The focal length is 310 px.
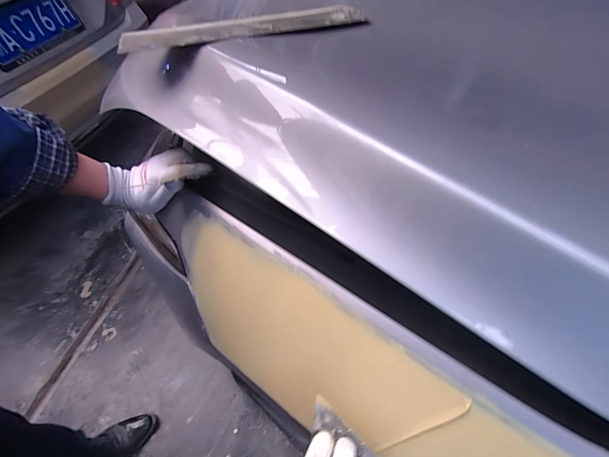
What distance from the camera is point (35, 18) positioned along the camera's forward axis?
1.159 meters

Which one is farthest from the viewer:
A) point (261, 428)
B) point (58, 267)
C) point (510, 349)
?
point (58, 267)

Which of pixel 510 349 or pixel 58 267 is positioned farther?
pixel 58 267

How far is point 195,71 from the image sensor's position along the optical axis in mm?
394

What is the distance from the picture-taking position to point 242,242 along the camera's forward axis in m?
0.378

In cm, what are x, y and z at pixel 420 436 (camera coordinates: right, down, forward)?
(9.9, 17.8, 26.9)

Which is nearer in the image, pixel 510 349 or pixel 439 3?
pixel 510 349

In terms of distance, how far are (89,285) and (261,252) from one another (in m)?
1.357

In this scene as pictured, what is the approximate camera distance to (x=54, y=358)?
1174mm

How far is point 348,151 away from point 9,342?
164.9 centimetres

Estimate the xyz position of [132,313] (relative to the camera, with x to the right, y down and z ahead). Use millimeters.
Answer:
(-710, 349, 1266)

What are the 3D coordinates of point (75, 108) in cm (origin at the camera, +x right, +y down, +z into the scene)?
(-93.6, -49.0, 123.3)

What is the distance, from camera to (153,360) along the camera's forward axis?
113.6 centimetres

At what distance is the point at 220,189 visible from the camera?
1.460 feet

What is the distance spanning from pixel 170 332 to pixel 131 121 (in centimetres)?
86.8

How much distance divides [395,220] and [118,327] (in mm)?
1343

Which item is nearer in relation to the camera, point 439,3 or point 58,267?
point 439,3

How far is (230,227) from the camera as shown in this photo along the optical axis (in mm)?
391

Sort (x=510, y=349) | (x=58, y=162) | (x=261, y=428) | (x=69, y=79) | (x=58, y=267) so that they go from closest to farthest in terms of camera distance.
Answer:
(x=510, y=349) → (x=58, y=162) → (x=261, y=428) → (x=69, y=79) → (x=58, y=267)

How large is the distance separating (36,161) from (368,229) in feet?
1.298

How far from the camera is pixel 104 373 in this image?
3.694 feet

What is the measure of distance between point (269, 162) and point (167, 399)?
3.565ft

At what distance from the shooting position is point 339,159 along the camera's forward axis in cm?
27.5
